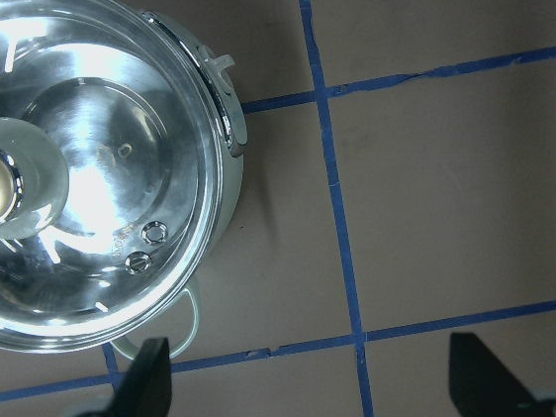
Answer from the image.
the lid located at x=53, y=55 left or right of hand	Left
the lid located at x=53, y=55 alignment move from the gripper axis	Left by 0.172 m and up by 0.127 m
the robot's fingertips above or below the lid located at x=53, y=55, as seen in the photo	Below
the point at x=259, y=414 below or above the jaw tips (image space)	Below
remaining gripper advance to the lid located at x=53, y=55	0.190 m
